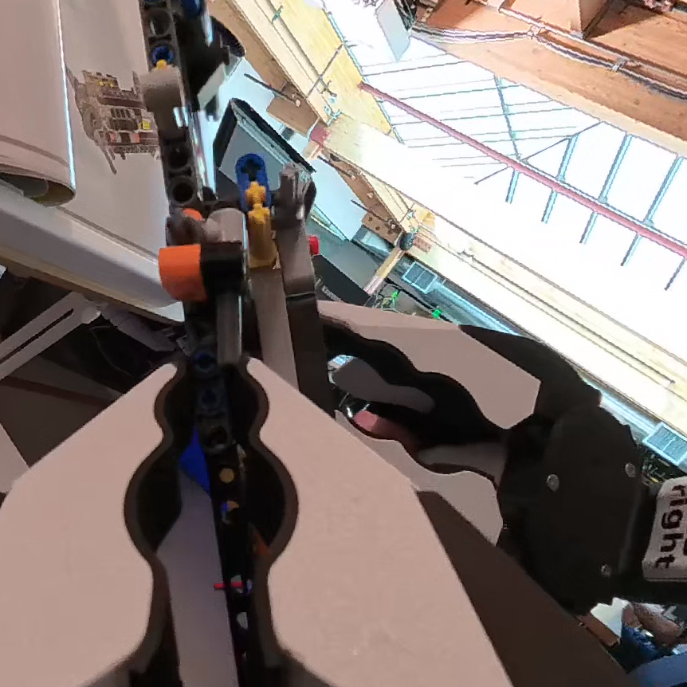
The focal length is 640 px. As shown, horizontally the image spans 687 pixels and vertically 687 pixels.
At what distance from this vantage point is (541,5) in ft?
15.811

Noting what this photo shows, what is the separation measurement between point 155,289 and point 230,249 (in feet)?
0.824

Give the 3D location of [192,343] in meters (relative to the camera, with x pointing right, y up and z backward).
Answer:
(-0.034, 0.000, -0.136)

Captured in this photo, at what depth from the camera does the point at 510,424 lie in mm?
238

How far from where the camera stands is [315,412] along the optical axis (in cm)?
11.3

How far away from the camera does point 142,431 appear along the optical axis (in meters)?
0.102

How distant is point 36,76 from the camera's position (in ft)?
0.801

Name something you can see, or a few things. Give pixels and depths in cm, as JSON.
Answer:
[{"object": "part-built lego model", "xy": [223, 264], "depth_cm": 12.7}]

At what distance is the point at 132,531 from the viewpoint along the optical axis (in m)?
0.081

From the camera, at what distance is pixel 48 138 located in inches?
9.59

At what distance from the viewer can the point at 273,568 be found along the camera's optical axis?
0.078 metres

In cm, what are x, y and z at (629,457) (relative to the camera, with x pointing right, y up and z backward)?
(10.3, -4.6, -26.6)
